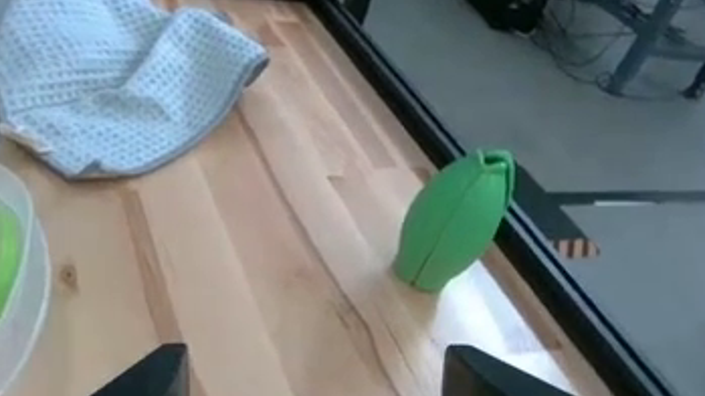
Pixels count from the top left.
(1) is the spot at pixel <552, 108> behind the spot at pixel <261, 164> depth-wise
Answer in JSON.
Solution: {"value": true}
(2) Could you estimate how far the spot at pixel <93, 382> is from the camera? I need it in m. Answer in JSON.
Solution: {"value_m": 0.277}
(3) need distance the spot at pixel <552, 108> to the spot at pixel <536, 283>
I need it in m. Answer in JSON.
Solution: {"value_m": 2.796}
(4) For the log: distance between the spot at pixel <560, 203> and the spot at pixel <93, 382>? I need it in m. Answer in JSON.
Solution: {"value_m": 2.335}
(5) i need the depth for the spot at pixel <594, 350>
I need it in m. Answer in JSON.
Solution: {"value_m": 0.398}
